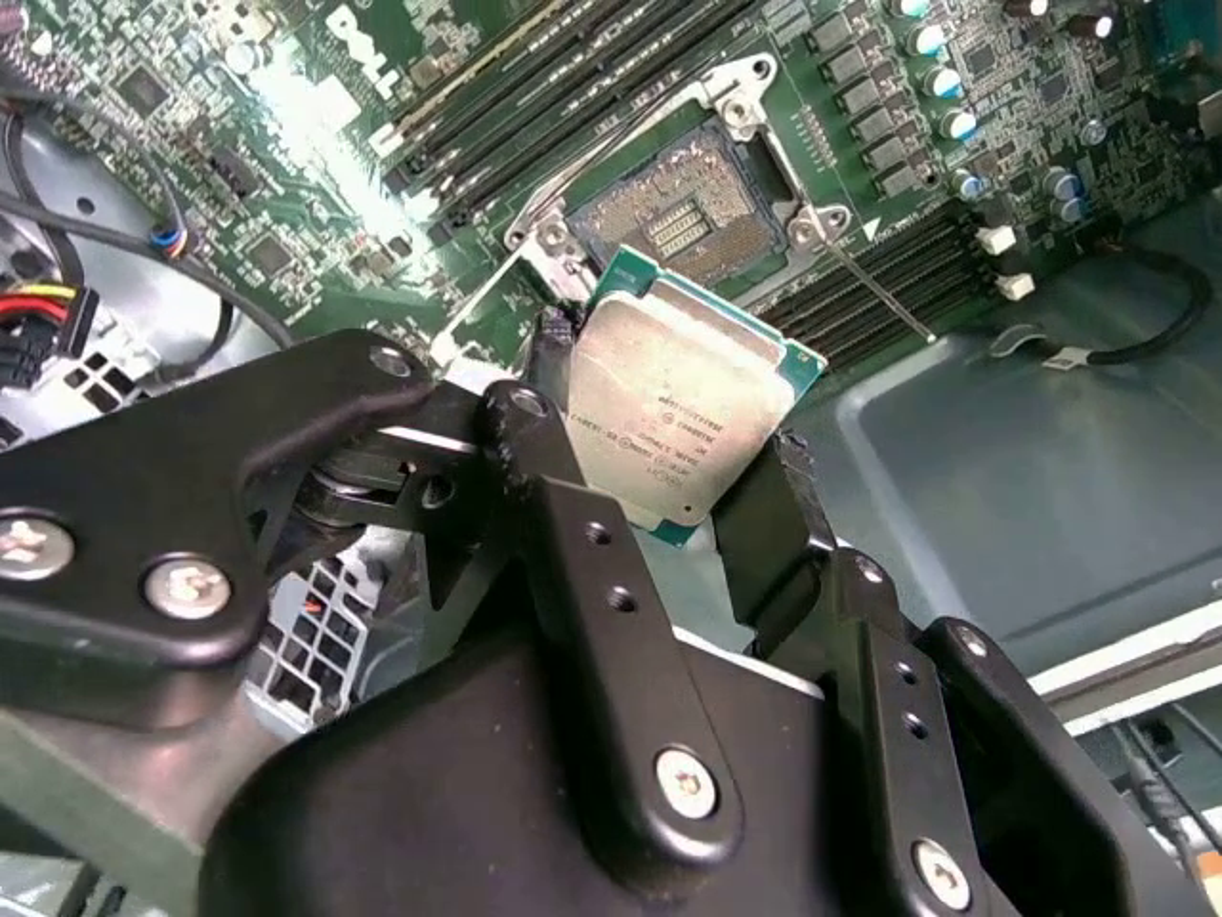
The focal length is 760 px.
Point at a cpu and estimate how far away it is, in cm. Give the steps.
Position in the image: (673, 411)
Edge pixels: (572, 349), (757, 456)
Apparent size = sqrt((757 - 572)^2 + (456 - 349)^2) = 214 px
True size ≈ 4.2 cm
Distance from the camera = focal length * true size / apparent size = 760 * 4.2 / 214 = 14.9 cm
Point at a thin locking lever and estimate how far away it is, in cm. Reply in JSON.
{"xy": [877, 289], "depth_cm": 27.0}
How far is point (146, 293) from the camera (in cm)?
28.1
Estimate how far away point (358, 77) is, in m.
0.230
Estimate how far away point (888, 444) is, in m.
0.268
